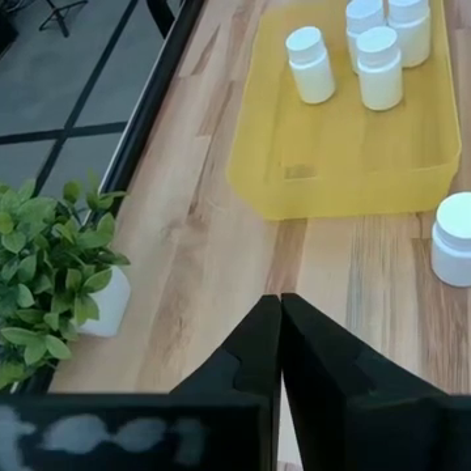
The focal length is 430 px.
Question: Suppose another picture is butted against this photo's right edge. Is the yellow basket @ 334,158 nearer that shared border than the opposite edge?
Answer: yes

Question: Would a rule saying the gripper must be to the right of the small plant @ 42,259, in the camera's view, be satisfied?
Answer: yes

